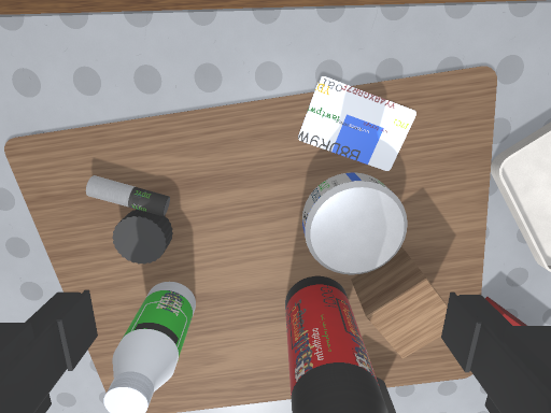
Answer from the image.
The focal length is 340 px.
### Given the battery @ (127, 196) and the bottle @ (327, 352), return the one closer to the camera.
The bottle.

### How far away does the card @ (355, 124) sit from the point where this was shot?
282mm.

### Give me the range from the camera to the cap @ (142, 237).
292mm.

